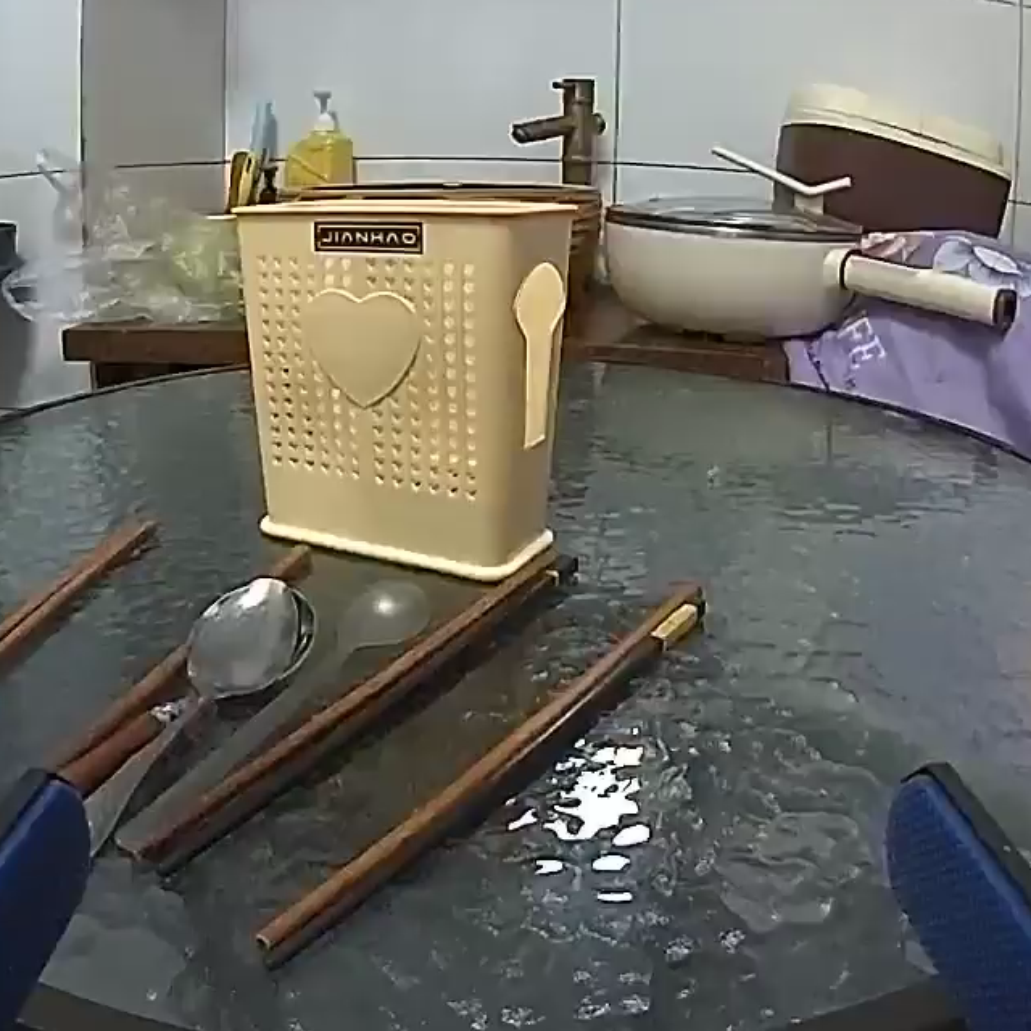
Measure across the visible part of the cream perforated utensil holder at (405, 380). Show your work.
Actual size ≈ 13.9 cm
Opposite edges: (253, 383), (556, 390)
Size in pixels = √((556 - 253)² + (390 - 383)²) = 303 px
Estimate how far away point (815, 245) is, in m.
0.923
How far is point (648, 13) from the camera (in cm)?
127.9
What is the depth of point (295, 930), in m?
0.219
